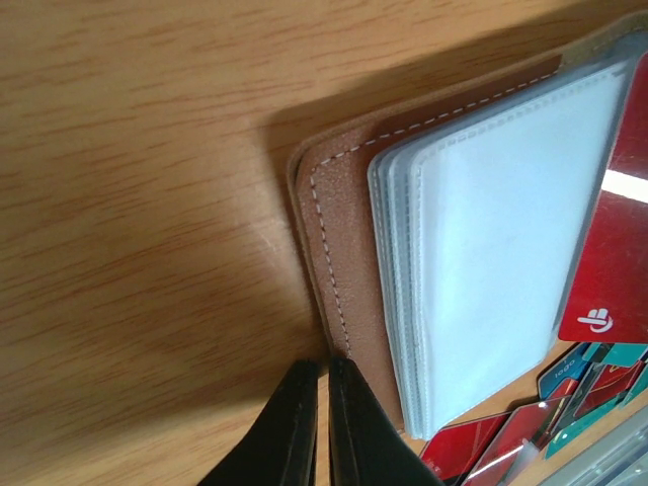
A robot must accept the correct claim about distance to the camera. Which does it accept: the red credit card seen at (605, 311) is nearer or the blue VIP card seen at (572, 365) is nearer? the red credit card is nearer
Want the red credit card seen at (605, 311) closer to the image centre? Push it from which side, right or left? right
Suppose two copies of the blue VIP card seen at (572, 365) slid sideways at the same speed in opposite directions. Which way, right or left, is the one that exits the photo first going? right
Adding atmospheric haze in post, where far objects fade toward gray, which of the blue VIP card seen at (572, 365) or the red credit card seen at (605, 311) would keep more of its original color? the red credit card
